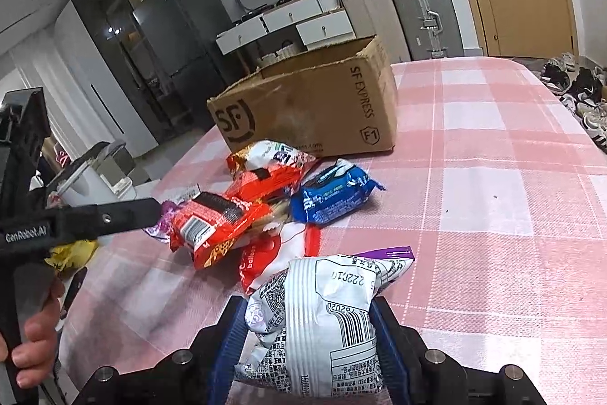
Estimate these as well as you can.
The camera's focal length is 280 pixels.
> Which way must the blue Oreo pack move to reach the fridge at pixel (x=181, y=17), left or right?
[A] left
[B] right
A
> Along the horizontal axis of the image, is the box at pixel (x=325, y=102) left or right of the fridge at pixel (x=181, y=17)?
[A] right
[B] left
A
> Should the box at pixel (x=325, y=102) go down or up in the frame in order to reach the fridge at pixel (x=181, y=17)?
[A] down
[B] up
B
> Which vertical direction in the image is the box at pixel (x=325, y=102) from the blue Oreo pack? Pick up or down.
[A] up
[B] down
A
